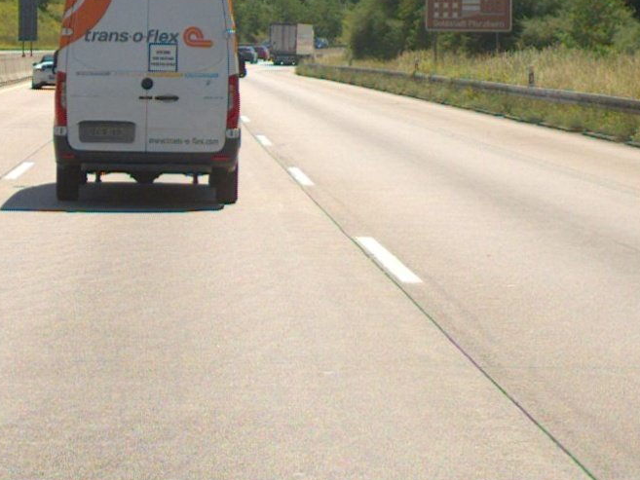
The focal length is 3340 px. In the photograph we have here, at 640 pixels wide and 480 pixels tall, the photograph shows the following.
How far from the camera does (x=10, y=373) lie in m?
16.3

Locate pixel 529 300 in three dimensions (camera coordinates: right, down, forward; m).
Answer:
(1.38, 0.39, 22.04)

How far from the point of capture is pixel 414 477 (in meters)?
12.5

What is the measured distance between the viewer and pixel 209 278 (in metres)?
23.6

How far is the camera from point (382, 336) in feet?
62.1

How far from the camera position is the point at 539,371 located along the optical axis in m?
17.0

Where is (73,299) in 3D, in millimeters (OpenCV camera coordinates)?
(-1560, 373, 21119)

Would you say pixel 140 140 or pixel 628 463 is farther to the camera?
pixel 140 140

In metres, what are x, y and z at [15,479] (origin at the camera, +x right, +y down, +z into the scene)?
(-1.12, 0.87, 12.23)

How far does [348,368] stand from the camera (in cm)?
1697

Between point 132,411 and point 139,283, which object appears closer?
point 132,411

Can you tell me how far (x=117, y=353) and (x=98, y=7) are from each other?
52.3 feet

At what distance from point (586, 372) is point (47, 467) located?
5131mm

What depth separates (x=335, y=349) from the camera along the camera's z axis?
1815 centimetres

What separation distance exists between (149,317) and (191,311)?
52 cm

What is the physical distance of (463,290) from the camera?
903 inches

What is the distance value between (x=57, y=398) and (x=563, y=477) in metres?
3.32

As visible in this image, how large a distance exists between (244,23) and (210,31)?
347 millimetres

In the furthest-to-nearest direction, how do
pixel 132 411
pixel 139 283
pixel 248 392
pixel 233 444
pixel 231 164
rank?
pixel 231 164 → pixel 139 283 → pixel 248 392 → pixel 132 411 → pixel 233 444

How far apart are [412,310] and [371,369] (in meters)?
3.98

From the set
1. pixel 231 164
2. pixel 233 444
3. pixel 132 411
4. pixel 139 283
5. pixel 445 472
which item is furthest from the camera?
pixel 231 164

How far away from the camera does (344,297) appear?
22.0 meters

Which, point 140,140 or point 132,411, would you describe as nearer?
point 132,411
